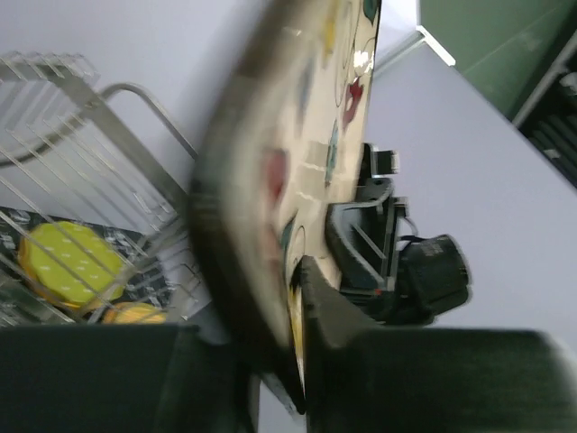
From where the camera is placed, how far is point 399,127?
2.878 ft

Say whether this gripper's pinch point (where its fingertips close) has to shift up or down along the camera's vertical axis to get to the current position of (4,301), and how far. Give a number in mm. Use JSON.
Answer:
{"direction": "down", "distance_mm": 112}

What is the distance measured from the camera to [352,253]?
0.737 feet

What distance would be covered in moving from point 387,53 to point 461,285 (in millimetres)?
753

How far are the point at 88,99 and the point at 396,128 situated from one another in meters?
0.693

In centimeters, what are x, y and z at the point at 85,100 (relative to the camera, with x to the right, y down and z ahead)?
(-24.3, -14.1, 41.3)

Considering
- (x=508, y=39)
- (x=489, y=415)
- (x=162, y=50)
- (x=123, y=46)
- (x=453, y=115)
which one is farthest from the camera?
(x=508, y=39)

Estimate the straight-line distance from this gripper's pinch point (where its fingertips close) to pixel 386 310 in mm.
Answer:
222

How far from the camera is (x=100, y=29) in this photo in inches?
19.21

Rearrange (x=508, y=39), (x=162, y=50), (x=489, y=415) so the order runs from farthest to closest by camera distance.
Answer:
(x=508, y=39) → (x=162, y=50) → (x=489, y=415)

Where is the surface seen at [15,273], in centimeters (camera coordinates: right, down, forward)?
(-47.5, 9.4, 60.2)

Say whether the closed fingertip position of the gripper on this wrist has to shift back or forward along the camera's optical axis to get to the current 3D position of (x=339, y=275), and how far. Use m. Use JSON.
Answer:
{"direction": "forward", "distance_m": 0.094}

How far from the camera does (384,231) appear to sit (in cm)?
27.3

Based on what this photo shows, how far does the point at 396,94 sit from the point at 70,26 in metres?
0.714

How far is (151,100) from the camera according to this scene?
0.413m

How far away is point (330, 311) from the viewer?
8.6cm

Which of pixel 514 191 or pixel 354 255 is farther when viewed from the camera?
pixel 514 191

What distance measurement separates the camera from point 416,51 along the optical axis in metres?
0.901

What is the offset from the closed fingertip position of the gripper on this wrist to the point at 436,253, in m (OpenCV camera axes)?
(0.142, 0.012, 0.184)

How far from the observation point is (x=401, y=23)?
32.44 inches

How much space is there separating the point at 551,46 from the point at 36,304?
2.376 m

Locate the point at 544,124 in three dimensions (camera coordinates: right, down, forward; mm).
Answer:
(1922, -724, 2625)

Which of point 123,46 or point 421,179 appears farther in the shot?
point 421,179

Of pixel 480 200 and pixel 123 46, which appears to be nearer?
pixel 123 46

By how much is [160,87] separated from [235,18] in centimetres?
17.8

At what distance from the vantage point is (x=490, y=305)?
2.422 ft

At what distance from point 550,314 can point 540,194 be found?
0.250 m
